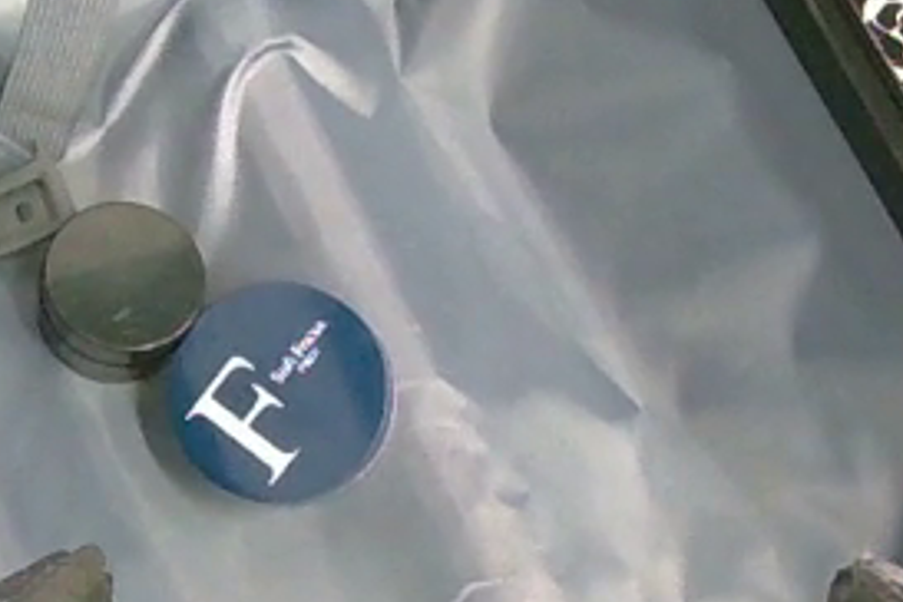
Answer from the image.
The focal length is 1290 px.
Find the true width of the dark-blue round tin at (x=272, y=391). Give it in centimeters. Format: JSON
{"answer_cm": 6.2}
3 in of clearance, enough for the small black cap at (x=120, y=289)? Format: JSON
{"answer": true}
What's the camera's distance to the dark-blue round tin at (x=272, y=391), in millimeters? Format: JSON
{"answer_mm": 366}
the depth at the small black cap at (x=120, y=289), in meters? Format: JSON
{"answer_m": 0.364}
